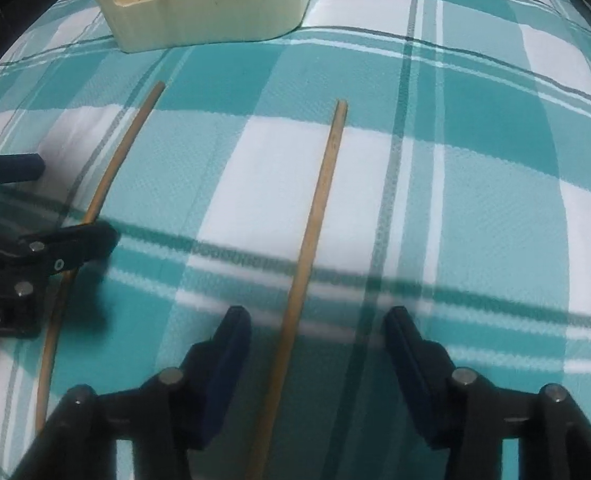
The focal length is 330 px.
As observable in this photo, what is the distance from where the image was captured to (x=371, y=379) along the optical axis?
0.115 metres

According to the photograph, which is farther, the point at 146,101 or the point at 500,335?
the point at 146,101

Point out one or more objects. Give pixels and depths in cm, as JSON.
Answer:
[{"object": "plaid cloth", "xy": [508, 189], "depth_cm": 13.7}]

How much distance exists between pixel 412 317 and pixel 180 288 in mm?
98

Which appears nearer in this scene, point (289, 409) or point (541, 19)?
point (289, 409)

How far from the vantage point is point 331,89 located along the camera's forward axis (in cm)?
17.1

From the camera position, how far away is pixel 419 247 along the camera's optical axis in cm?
13.2

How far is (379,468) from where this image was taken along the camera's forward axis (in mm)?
100

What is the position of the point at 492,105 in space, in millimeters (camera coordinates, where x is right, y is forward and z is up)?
(118, 158, 80)

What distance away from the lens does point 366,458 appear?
0.102 m

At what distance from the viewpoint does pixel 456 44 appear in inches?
7.19

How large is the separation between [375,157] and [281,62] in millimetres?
94

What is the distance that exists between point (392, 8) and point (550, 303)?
0.783 ft

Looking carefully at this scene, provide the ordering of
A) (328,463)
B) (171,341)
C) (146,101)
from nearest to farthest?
1. (328,463)
2. (171,341)
3. (146,101)

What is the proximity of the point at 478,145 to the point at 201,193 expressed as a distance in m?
0.145

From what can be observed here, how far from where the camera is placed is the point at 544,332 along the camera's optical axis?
110 millimetres

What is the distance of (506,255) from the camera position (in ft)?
0.412

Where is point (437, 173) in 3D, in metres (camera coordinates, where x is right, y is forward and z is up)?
(0.068, 0.145, 0.032)
